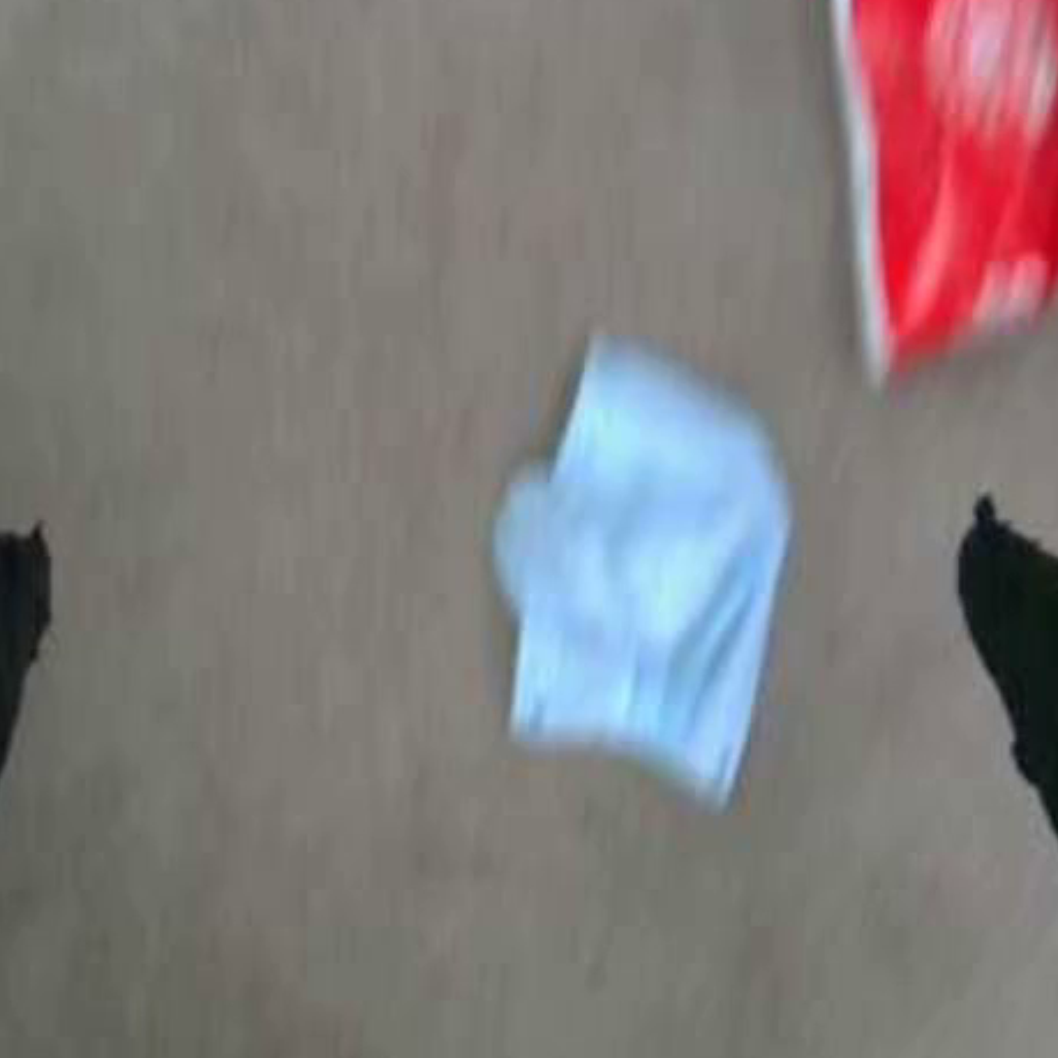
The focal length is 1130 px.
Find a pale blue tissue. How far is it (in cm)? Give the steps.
Position in the image: (645, 599)
Edges: (493, 537), (776, 596)
Span in pixels = sqrt((776 - 493)^2 + (596 - 537)^2) = 289 px
Physical span ≈ 11.5 cm
Distance = focal length * physical span / span in pixels = 1130 * 11.5 / 289 = 45.0 cm
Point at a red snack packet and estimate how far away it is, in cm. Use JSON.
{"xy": [994, 45], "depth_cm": 44.3}
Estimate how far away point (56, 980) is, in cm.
45.0
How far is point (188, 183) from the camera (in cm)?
48.0
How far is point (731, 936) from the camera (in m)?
0.44
